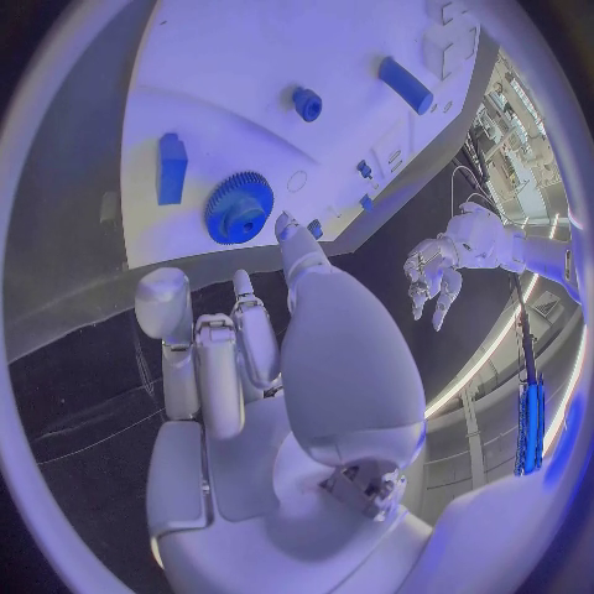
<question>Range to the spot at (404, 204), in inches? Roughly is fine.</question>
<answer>Approximately 21in.</answer>
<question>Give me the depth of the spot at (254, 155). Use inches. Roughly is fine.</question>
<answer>Approximately 4in.</answer>
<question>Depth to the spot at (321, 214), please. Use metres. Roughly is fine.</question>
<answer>Approximately 0.24m.</answer>
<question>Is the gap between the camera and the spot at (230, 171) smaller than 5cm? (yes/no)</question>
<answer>No.</answer>
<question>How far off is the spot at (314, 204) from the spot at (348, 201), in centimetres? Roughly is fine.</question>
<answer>Approximately 9cm.</answer>
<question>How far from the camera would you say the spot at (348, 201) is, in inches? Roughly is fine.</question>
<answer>Approximately 10in.</answer>
